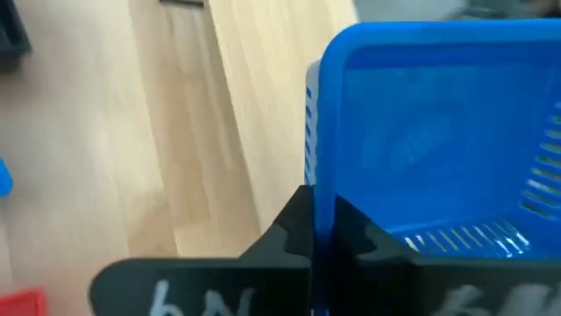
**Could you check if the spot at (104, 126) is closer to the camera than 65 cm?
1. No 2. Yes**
2

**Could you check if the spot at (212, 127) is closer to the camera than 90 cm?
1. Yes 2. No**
1

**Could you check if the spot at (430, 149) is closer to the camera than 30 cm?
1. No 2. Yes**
2

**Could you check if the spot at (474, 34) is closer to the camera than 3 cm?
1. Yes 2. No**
2

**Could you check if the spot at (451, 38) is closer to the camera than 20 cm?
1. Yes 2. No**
1

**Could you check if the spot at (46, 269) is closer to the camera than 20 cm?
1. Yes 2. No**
2

